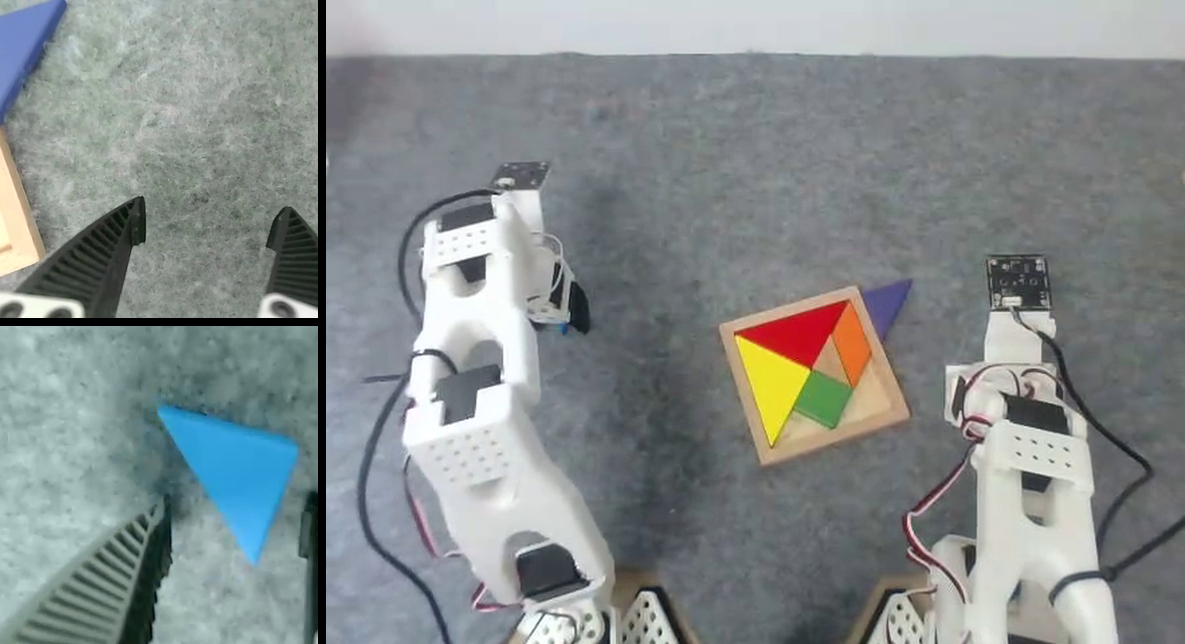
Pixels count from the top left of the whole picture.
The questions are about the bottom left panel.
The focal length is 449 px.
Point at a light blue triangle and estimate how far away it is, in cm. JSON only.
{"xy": [239, 469], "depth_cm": 11.9}
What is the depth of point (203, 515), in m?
0.129
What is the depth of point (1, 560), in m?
0.138
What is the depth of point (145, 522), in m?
0.112
